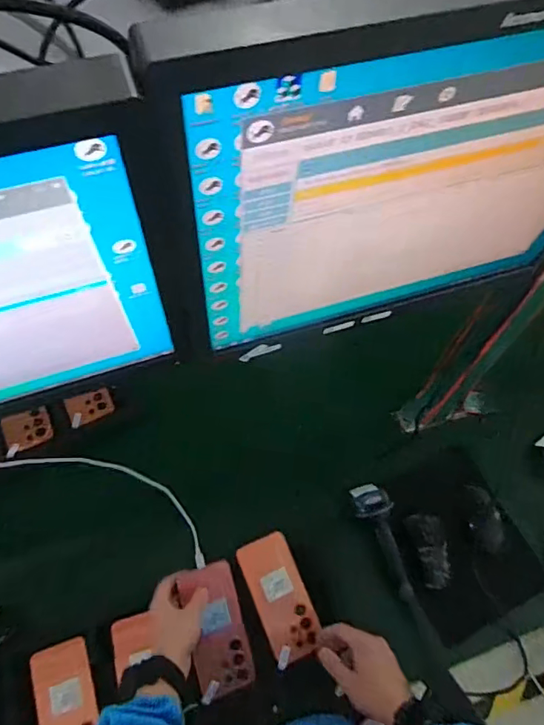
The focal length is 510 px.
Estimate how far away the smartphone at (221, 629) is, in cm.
70.1
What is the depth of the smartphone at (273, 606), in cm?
74.2
